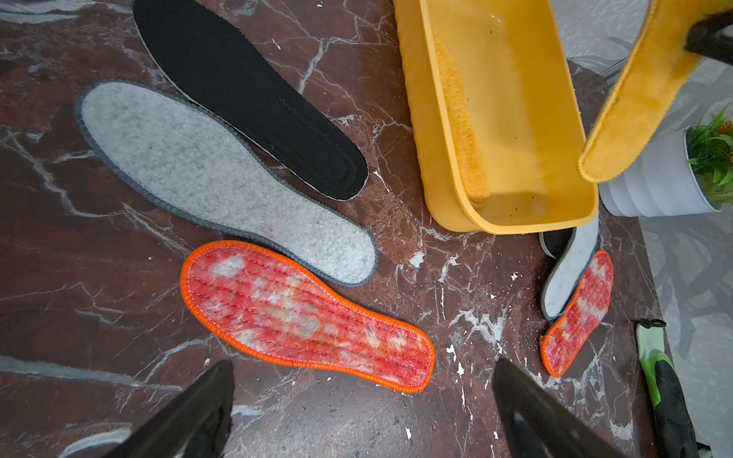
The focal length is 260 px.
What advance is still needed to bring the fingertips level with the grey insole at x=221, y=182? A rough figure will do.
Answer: Roughly 6 inches.
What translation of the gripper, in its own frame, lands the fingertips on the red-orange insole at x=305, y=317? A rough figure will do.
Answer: Move 2 inches left, 3 inches down and 4 inches forward.
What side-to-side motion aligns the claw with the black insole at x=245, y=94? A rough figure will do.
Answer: It's 4 inches left.
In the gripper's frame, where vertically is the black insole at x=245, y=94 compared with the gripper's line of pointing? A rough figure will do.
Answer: I'd say 3 inches up.
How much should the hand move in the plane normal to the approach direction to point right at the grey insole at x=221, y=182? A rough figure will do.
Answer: To center the grey insole at x=221, y=182 on the tool axis, the gripper moves 5 inches left and 1 inch up.
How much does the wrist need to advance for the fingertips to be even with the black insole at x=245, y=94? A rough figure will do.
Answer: Roughly 8 inches.
